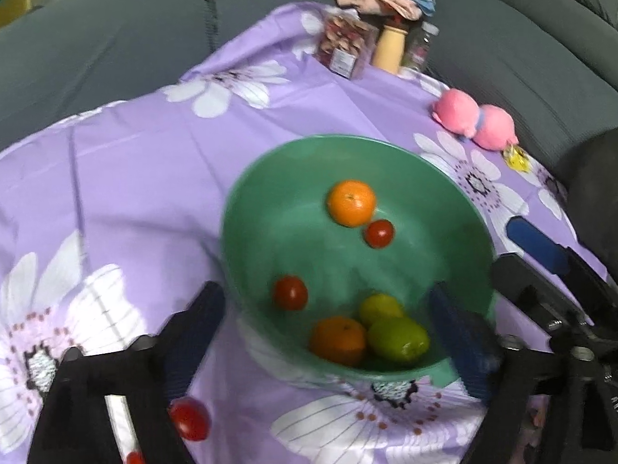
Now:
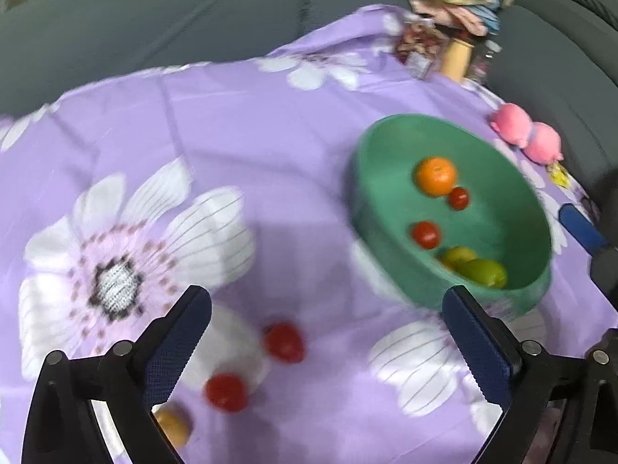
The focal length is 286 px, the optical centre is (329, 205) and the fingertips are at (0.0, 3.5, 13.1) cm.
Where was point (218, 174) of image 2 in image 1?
[109, 244]
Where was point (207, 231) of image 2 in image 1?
[101, 313]
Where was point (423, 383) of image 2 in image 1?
[334, 458]
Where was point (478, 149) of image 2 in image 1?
[400, 162]
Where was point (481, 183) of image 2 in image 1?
[411, 200]
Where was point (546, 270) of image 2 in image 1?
[491, 305]
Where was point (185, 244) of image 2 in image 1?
[84, 328]
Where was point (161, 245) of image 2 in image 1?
[66, 331]
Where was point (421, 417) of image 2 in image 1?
out of view
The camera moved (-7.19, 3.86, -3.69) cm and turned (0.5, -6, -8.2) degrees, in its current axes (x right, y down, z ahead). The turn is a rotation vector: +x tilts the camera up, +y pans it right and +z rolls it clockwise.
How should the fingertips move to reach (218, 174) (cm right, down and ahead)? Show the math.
In image 1: (109, 244)
Lens distortion: too large to triangulate
Depth by eye: about 24.0 cm
Right of the camera: about -9.8 cm
Down from the camera: about -2.8 cm
From the fingertips = (right, down, depth) - fingertips = (-9.8, -2.8, 24.0) - (0.0, 3.5, 13.1) = (-9.8, -6.3, 10.9) cm
Between the fingers? no
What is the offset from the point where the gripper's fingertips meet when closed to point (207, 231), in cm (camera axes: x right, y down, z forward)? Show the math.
In image 1: (101, 313)
Lens distortion: too large to triangulate
Depth by eye: about 20.6 cm
Right of the camera: about -9.4 cm
Down from the camera: about 1.9 cm
From the fingertips = (right, down, depth) - fingertips = (-9.4, 1.9, 20.6) - (0.0, 3.5, 13.1) = (-9.4, -1.6, 7.5) cm
Between the fingers? no
